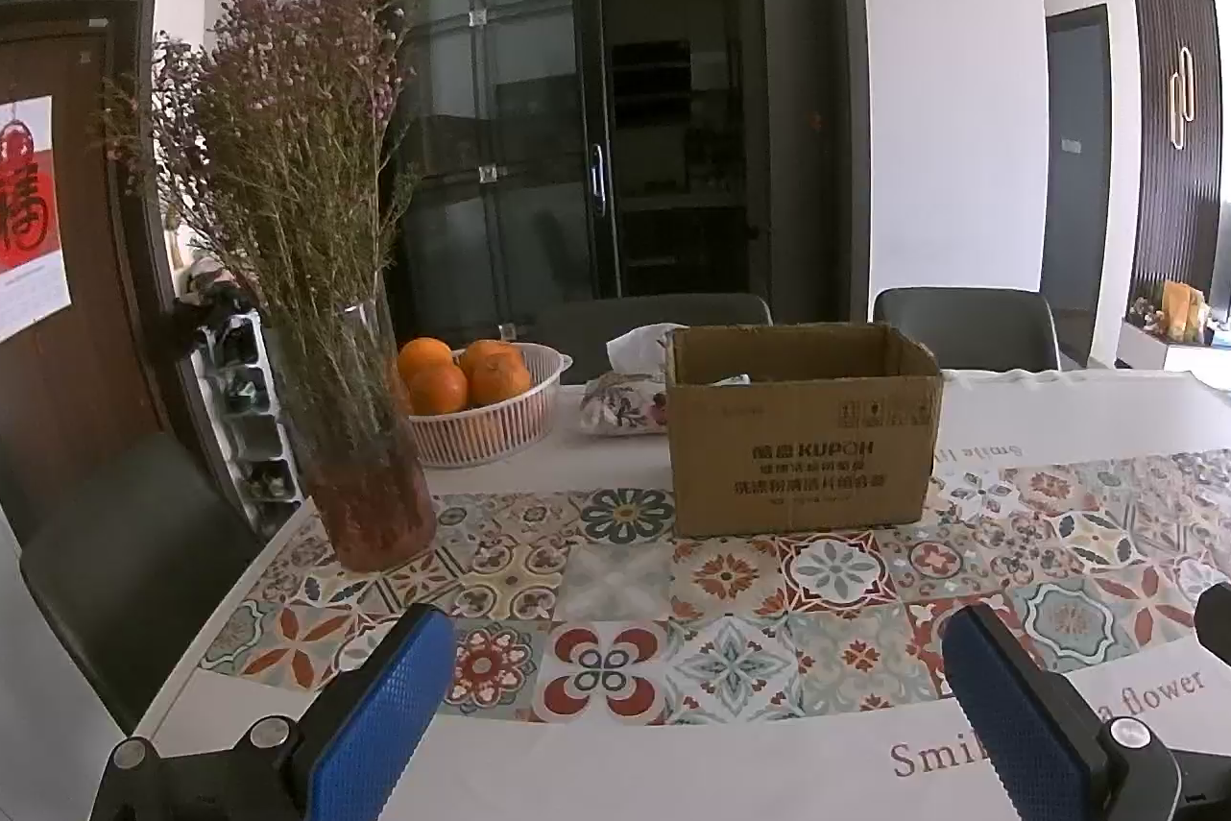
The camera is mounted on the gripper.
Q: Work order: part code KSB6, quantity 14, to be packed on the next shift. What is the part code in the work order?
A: KSB6
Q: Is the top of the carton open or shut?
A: Open
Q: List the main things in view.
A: Vase of dried flowers, basket of oranges, tissue pack, cardboard box, chairs
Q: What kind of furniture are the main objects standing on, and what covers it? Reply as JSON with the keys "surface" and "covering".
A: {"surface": "table", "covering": "white tablecloth with a colourful patterned tile design"}
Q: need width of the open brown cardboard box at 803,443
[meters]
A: 0.230
